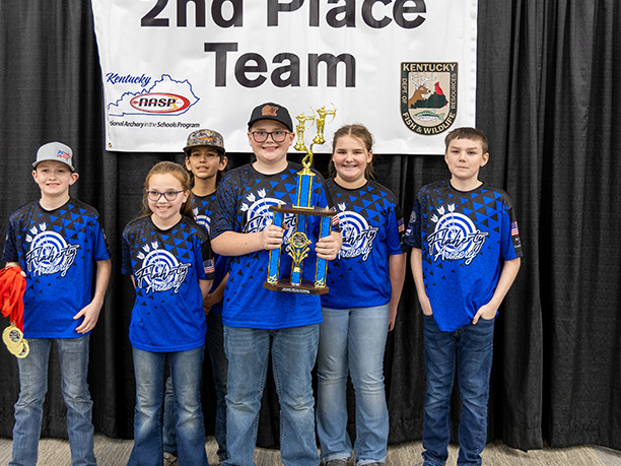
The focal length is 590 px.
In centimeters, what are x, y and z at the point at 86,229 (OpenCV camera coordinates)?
(-88, -1, 227)

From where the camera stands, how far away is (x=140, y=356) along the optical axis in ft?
7.14

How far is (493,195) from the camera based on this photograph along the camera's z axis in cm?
237

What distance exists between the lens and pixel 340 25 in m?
2.72

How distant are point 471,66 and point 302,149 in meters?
0.87

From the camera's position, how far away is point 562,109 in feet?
9.22

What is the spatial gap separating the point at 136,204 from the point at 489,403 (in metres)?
1.93

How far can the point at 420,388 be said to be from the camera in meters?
2.86

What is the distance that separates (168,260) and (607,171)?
6.70ft

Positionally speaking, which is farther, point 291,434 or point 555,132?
point 555,132

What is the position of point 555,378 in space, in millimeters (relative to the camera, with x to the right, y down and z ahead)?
(1142, 678, 2837)

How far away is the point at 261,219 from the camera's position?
2.14 meters

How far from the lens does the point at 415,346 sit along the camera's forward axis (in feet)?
9.28

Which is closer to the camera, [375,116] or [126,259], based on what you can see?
[126,259]

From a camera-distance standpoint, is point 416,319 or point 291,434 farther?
point 416,319

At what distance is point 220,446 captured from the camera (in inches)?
98.1

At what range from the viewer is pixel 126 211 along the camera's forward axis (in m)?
2.77

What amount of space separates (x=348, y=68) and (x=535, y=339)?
4.93ft

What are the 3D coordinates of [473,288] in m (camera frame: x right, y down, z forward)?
(0.62, 0.21, 2.32)

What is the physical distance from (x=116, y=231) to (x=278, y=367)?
1063mm

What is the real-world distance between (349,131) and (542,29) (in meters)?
1.13
